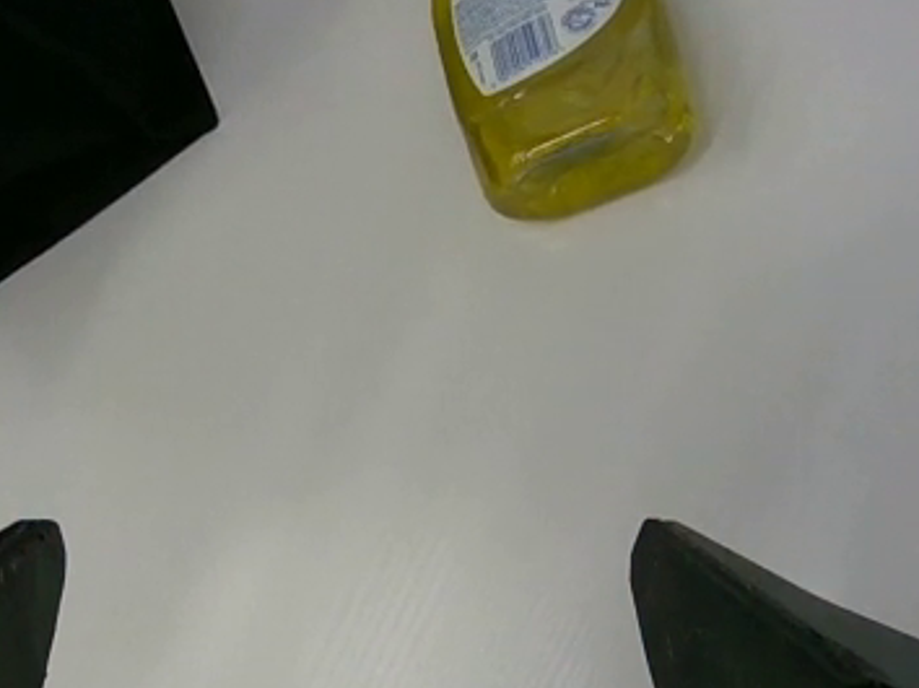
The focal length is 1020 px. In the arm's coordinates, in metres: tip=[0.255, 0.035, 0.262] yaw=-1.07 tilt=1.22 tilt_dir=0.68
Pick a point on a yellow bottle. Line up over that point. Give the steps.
Yellow bottle: at (562, 37)
Going straight down, the gripper lands at: (660, 658)
Gap right in the image: about -0.003 m
Gap up in the image: about 0.231 m
Image right, in the arm's axes = (cos(yaw), sin(yaw)) = (cos(-1.07), sin(-1.07)) = (0.480, -0.877)
Image up, in the arm's axes = (-sin(yaw), cos(yaw)) = (0.877, 0.480)
Move = gap right * image right + gap up * image up = -0.003 * (0.480, -0.877) + 0.231 * (0.877, 0.480) = (0.201, 0.114) m
Goal = tip + move = (0.255, 0.035) + (0.201, 0.114) = (0.456, 0.149) m
Distance to move = sqrt(0.201^2 + 0.114^2) = 0.231 m
Lined up to begin with (within 0.02 m)? 0.231 >= 0.02, so no
